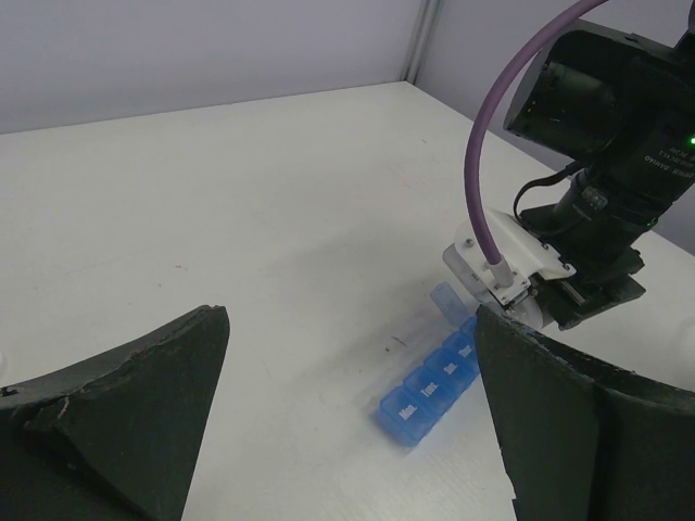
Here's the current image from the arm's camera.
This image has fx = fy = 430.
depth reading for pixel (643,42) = 235 millimetres
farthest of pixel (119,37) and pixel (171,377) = pixel (119,37)
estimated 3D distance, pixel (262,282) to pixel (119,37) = 379 millimetres
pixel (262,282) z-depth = 402 millimetres
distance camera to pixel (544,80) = 239 millimetres
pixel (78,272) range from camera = 367 millimetres
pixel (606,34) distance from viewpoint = 229 millimetres
